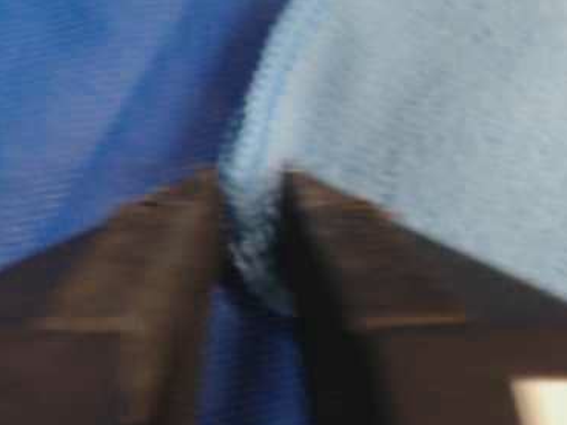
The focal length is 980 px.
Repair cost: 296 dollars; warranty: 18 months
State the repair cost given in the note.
296 dollars
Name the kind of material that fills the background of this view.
Blue fabric
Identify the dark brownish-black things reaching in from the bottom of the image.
They look like the fingers of the gripper.
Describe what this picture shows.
A blurry close-up shows dark gripper fingers at a folded edge of light blue cloth, with darker blue fabric beside and beneath it.
Looking at this photo, what's the depth of the point @ (507, 79)? Round it.
approx. 19 centimeters
